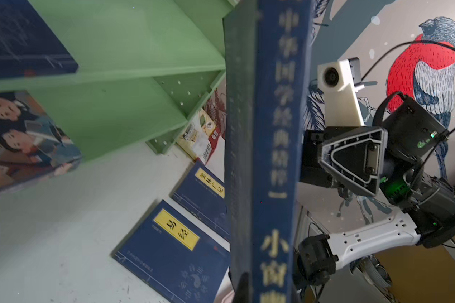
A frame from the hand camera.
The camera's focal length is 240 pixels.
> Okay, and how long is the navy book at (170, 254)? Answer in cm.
18.2 centimetres
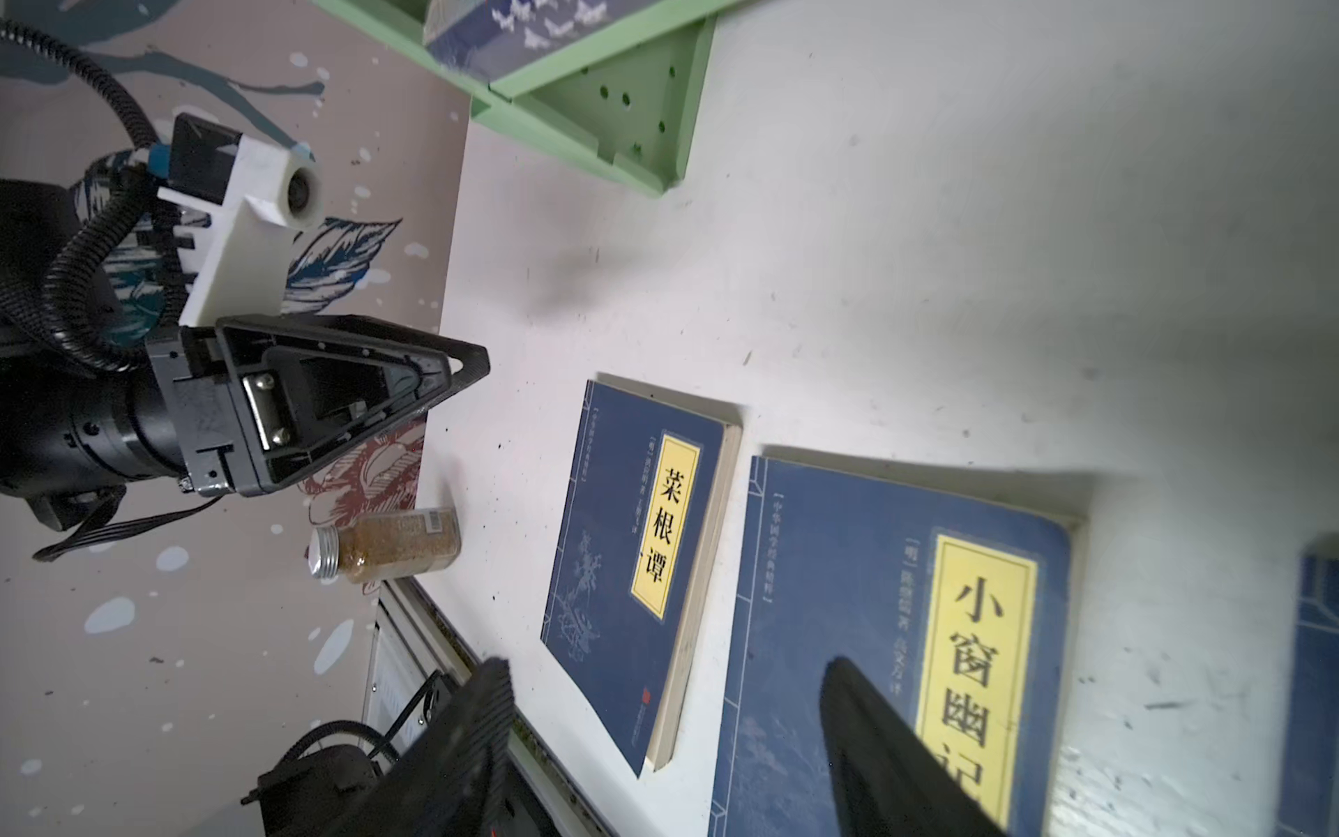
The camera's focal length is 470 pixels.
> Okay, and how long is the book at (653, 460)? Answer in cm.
18.6 centimetres
